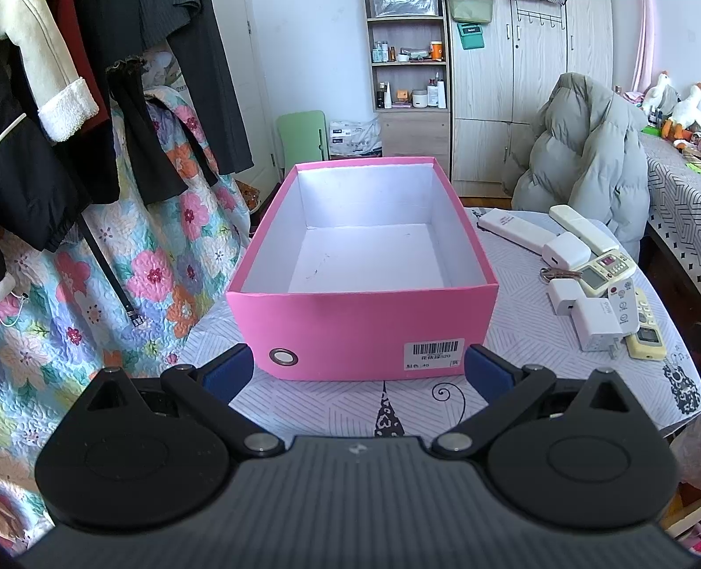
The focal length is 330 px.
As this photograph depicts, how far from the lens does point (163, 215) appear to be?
912mm

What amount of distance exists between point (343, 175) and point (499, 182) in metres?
1.864

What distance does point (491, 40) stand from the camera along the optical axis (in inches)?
53.97

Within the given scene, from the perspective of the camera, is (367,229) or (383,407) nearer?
(383,407)

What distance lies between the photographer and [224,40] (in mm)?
1485

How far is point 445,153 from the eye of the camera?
1921 millimetres

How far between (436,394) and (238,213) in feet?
3.907

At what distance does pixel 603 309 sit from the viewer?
0.928 feet

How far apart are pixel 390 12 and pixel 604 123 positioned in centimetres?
148.2

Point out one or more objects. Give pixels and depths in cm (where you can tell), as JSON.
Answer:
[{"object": "floral quilt", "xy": [87, 262], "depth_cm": 63.1}, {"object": "yellowish remote", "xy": [646, 328]}, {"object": "white charger", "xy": [597, 326], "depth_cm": 26.8}, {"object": "empty pink box", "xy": [360, 333], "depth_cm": 24.8}, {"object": "grey puffer jacket", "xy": [586, 161], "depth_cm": 70.2}, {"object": "small table", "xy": [334, 408], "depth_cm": 27.4}]

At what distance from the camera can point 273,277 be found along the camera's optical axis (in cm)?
34.9

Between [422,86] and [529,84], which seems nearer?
[529,84]

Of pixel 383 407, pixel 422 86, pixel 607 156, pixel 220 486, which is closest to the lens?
pixel 220 486

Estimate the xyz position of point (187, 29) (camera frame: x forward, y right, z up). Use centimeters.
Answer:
(67.4, -49.7, 75.9)

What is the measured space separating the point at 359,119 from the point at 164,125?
1591 mm

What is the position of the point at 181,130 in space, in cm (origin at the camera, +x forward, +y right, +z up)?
(92.5, -57.8, 51.7)

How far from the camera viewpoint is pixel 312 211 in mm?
494

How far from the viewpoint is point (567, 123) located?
0.787m
